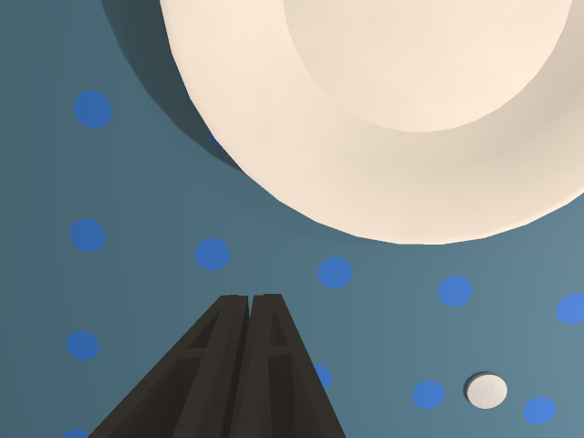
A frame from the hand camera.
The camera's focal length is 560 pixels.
What tool-frame translation puts the tip on the coin at pixel column 486, row 391?
Right by 4.0 inches; down by 4.8 inches; forward by 5.7 inches
Using the camera on the wrist, should the hand be nudged up or down to point right at the point at column 539, row 99?
Up
What distance along the pointing axis separates the jaws from the point at column 157, row 208?
6.1 inches
Work out how far left or right the point at column 539, row 99 is from the claw.
Right by 4.2 inches
